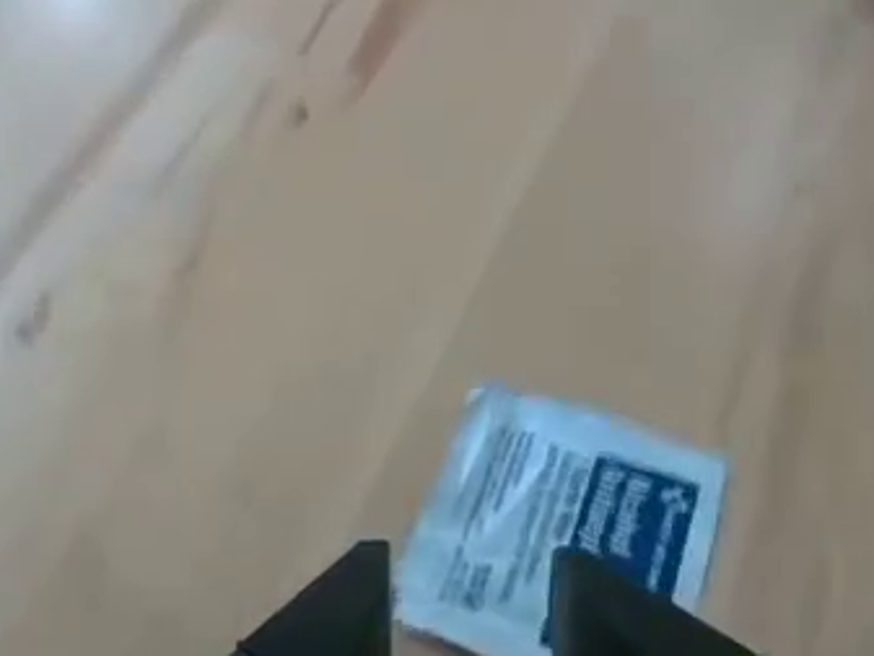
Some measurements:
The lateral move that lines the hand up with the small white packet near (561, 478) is 18 millimeters to the right.
